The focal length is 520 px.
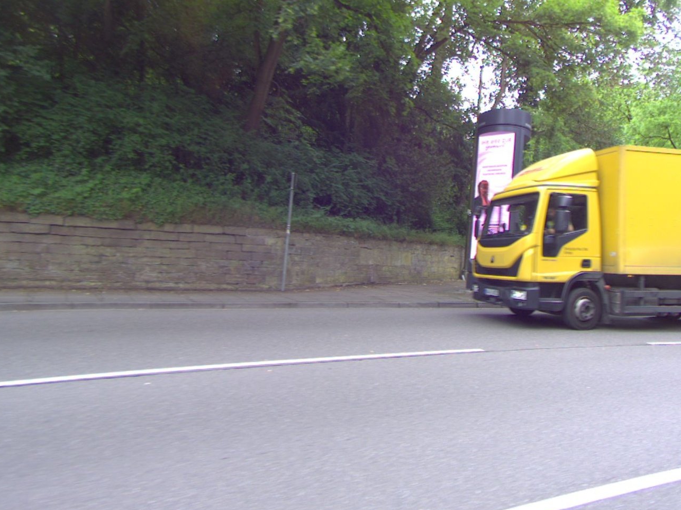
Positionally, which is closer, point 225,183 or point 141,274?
point 141,274

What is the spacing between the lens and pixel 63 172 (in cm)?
1202

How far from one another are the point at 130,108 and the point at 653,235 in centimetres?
1174

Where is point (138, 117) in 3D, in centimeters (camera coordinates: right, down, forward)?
(-483, -317, 1253)

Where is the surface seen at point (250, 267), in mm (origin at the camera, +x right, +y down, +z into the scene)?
(-2234, 299, 12988)

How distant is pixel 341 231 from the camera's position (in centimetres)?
1528

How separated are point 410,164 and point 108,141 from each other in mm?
9775

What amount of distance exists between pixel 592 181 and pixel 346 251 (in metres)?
7.54

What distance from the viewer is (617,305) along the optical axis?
31.5ft

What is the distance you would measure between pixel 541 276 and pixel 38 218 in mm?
10254

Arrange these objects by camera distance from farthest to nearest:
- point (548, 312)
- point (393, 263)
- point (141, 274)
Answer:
point (393, 263)
point (141, 274)
point (548, 312)

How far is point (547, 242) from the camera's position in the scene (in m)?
9.18

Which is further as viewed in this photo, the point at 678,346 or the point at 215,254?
the point at 215,254

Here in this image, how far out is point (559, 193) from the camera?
9.28m

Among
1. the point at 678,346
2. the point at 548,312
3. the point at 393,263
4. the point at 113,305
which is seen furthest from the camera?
the point at 393,263

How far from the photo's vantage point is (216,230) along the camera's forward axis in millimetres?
12777

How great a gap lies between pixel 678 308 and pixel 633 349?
3483 millimetres

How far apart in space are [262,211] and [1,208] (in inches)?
220

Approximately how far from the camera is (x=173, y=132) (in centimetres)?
1325

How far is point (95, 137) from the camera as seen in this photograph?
13.2m

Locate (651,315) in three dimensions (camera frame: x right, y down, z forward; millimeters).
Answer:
(6696, 1257, 11095)

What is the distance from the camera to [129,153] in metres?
12.7

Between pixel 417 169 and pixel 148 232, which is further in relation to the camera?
pixel 417 169
